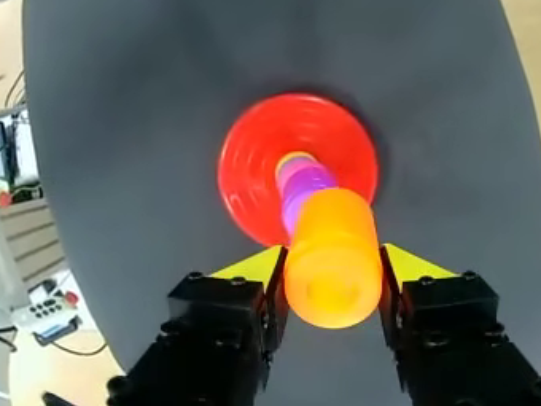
**Kindly provide the distance between pixel [180, 139] and pixel [64, 24]. [centimetres] Tell me briefly.**
Roughly 24.3 centimetres in a straight line.

**If you measured straight from pixel [519, 69] to pixel [465, 191] with a ruler, what would you get, in centimetres? Tell me briefly.**
That's roughly 19.1 centimetres.

**Depth estimate for pixel [519, 69], please. [centimetres] Tell me briefly.**
It's roughly 33.5 centimetres from the lens.

